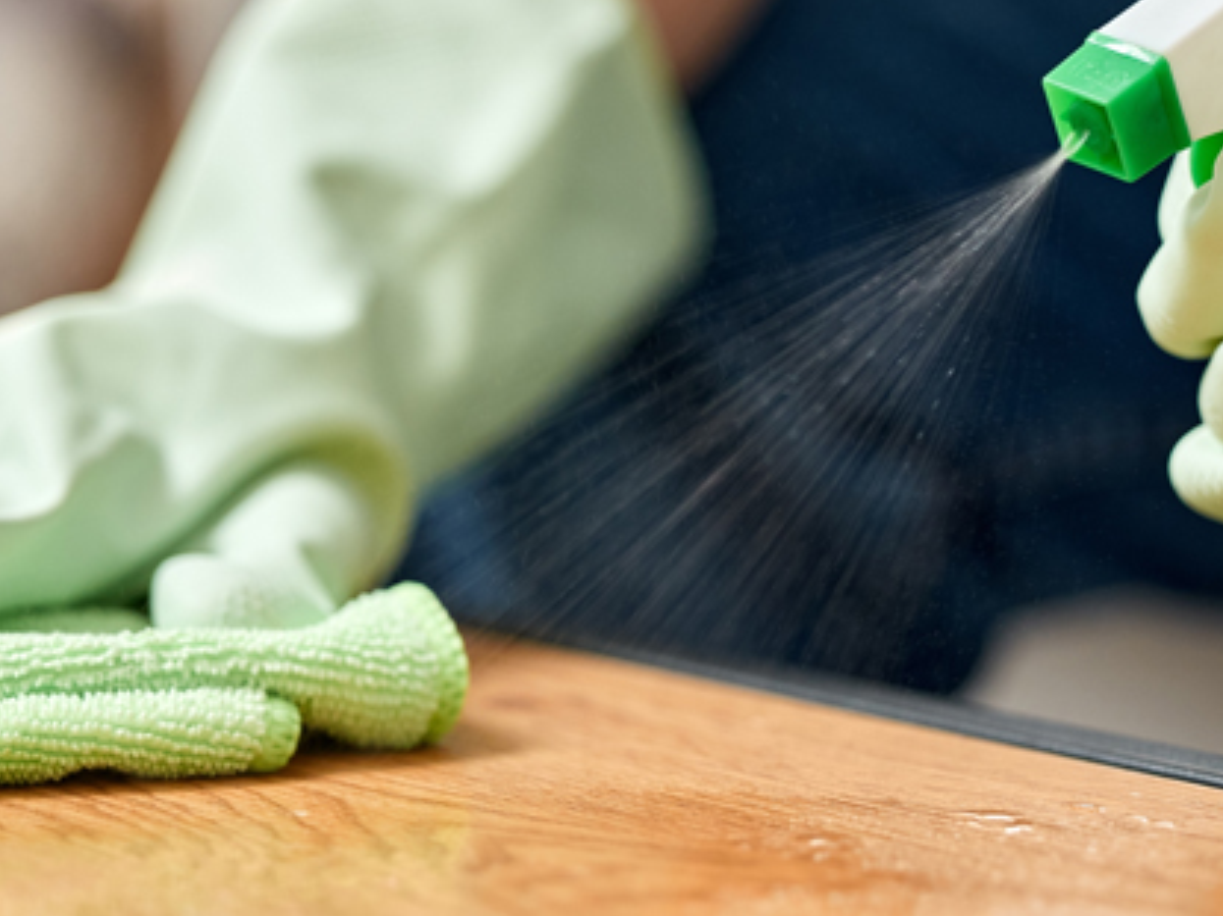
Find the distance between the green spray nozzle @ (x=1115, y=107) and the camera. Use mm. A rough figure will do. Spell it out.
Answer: Three hundred forty-three millimetres.
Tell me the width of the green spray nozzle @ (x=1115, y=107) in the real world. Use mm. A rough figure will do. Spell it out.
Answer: Twenty millimetres.
